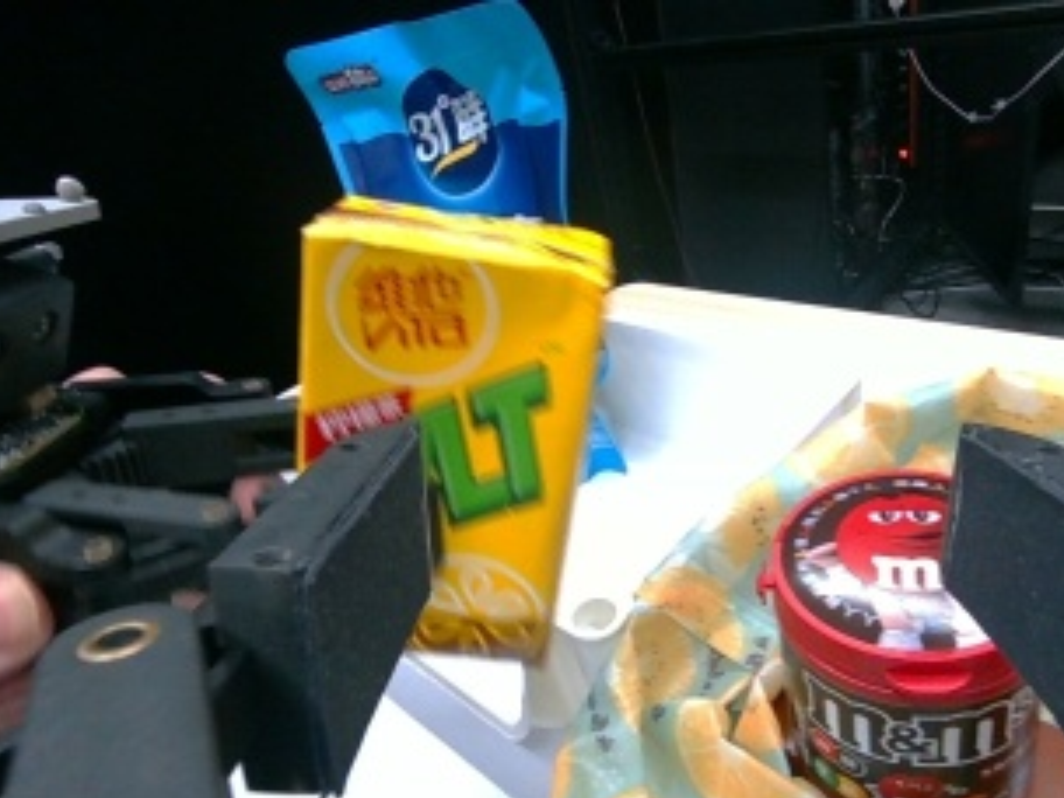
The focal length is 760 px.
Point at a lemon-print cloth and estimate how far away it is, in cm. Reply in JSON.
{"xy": [666, 771], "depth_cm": 22.8}
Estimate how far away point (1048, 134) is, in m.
1.94
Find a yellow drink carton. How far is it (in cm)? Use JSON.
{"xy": [453, 302], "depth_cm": 13.3}
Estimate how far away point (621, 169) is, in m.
1.56
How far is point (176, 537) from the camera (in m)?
0.16
